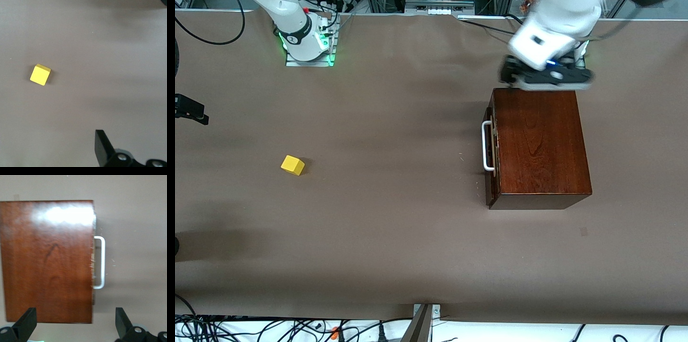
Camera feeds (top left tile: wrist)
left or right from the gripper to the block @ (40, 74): left
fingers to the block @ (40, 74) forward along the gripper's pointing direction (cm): 36
